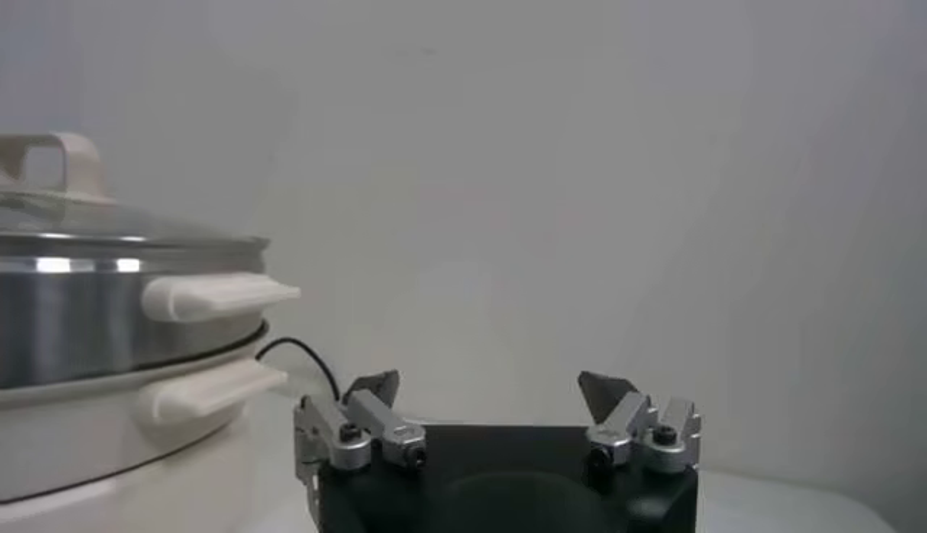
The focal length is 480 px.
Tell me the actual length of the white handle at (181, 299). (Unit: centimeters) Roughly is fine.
That's around 9 centimeters.
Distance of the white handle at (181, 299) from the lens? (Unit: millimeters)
Depth: 251 millimeters.
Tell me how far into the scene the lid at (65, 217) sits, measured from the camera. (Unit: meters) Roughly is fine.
It's about 0.25 meters away.
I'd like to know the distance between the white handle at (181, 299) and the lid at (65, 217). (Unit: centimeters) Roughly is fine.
They're about 8 centimeters apart.
